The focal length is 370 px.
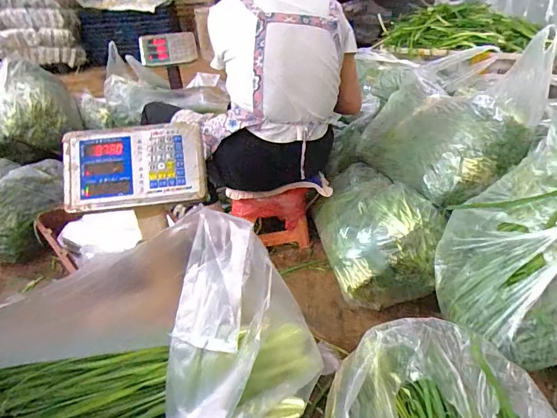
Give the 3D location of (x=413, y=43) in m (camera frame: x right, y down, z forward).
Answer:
(0.534, -0.652, 1.476)

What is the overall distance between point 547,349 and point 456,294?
6.14 inches

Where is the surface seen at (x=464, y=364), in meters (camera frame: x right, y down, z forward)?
(0.266, 0.223, 0.536)

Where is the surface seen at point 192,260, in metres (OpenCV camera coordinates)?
(-0.077, 0.047, 0.337)

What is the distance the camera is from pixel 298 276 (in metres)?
1.117

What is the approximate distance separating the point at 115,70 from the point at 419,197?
2.083 metres

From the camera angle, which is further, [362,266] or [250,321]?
[362,266]

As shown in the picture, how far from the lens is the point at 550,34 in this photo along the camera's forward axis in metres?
0.981

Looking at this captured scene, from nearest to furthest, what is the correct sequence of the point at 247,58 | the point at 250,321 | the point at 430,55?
the point at 250,321 < the point at 247,58 < the point at 430,55

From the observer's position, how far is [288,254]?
121.3 cm

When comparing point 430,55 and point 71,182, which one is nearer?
point 71,182

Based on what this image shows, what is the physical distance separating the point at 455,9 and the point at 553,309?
129.5 cm

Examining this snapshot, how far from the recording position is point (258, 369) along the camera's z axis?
0.505m

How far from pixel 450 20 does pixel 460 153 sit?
812 mm

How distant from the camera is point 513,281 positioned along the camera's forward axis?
0.603 m

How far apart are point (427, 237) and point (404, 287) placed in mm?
133

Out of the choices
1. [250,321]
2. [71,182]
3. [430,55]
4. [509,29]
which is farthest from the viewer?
[430,55]

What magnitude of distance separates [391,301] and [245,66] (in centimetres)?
68.6

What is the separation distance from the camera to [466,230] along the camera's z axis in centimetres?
68.1

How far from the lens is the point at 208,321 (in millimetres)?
306

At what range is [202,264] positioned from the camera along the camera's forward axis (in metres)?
0.331

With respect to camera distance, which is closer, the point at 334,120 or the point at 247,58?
the point at 247,58

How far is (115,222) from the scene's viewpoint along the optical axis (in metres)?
1.485
